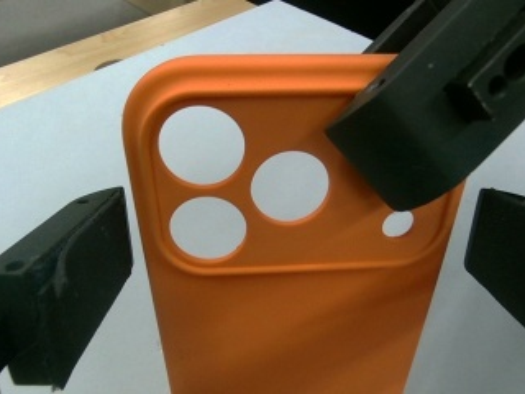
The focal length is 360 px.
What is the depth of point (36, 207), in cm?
23.8
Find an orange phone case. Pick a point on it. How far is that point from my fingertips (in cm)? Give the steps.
Where the fingertips would meet: at (292, 203), depth ~ 11.2 cm
Orange phone case: at (291, 316), depth ~ 6.9 cm
Ahead = object depth - fingertip depth = 6.9 - 11.2 = -4.3 cm
Right of the fingertips ~ -0.4 cm
Down from the fingertips ~ 2.1 cm
Distance = sqrt(ahead**2 + right**2 + down**2) = sqrt((-4.3)**2 + (-0.4)**2 + 2.1**2) = 4.8 cm
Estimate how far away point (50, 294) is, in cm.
7.0
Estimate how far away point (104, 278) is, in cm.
9.1
